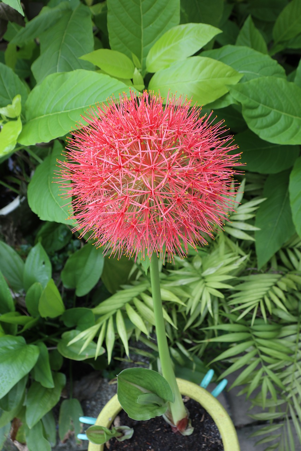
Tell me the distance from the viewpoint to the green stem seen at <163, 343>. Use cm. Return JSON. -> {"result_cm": 54.3}
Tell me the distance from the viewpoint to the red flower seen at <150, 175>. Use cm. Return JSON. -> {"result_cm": 44.7}
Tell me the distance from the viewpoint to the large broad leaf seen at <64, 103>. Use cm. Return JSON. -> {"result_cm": 59.3}
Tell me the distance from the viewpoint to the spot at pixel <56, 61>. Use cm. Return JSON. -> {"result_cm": 67.5}
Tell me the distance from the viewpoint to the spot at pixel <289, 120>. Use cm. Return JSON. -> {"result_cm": 62.3}
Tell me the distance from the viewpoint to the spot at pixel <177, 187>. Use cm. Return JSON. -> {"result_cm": 45.1}
